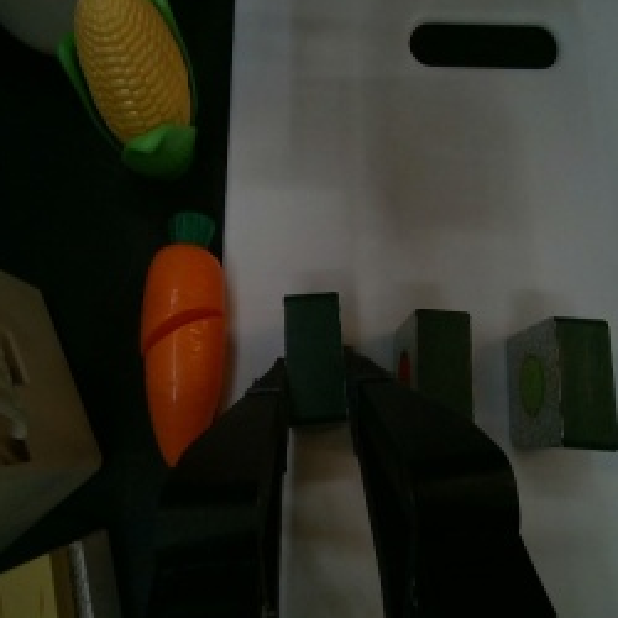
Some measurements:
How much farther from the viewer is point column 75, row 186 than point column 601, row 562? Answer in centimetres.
Something like 3.4 cm.
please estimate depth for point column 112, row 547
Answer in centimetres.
I'd say 17.9 cm.
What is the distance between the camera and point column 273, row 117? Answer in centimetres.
21.3 cm from the camera.
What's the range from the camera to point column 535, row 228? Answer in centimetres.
20.4 cm.
